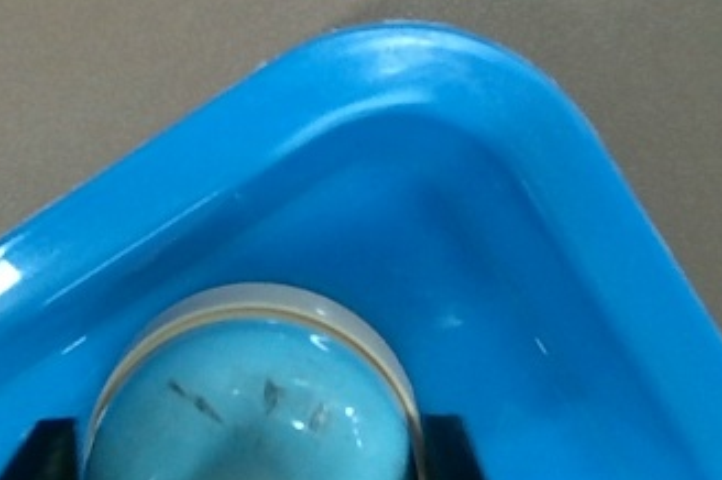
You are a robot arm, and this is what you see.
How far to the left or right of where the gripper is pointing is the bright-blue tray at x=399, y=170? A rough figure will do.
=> 3 centimeters right
